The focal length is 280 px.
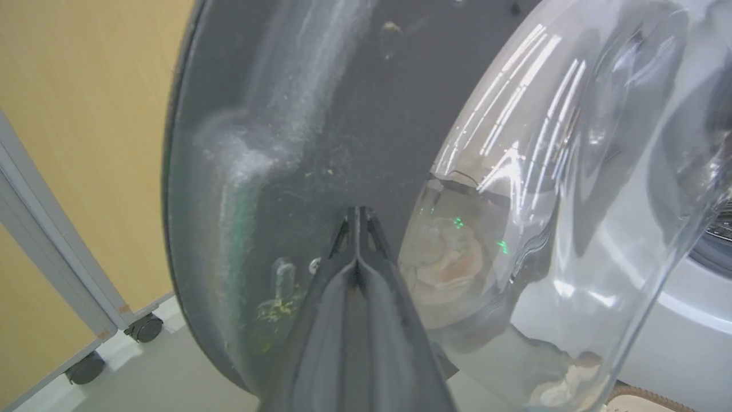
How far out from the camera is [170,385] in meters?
0.565

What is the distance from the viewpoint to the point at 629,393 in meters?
0.394

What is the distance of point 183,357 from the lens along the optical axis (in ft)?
2.004
